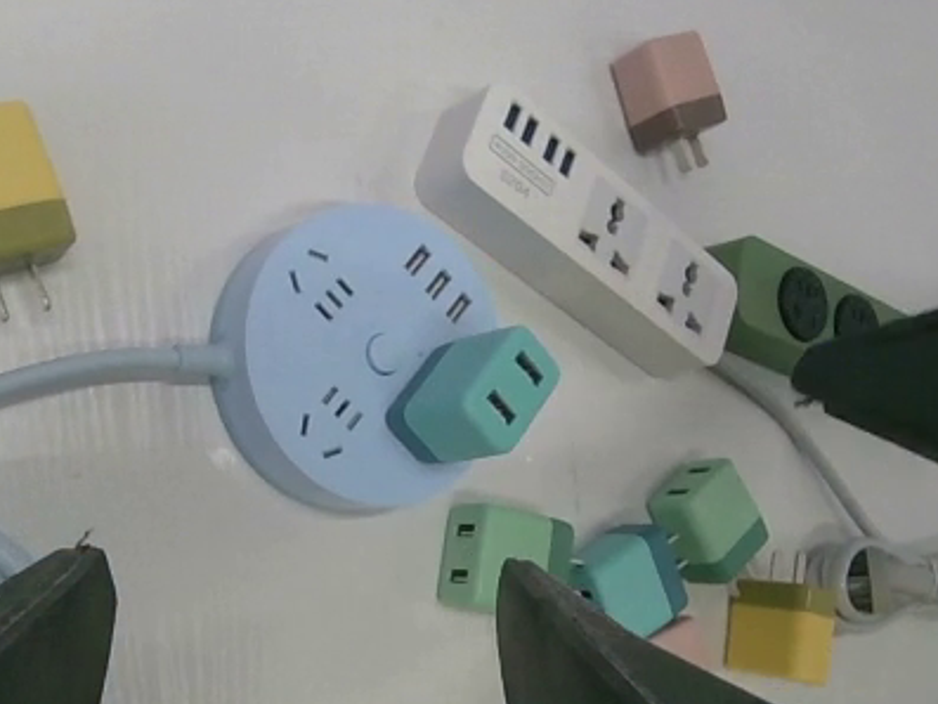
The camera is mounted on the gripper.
Starting at the white multi-socket strip at pixel [506, 176] and applying the offset to the round light-blue power strip at pixel [339, 305] twice, on which side of the round light-blue power strip at pixel [339, 305] do you land, right or left?
A. right B. left

B.

Would sliding the white multi-socket strip at pixel [506, 176] leftward in the image start closing the horizontal gap to the round light-blue power strip at pixel [339, 305]?
A. no B. yes

B.

Pushing a blind up over this picture from the bottom, which disappears first: the round light-blue power strip at pixel [339, 305] or the yellow plug at pixel [780, 636]?
A. the yellow plug B. the round light-blue power strip

A.

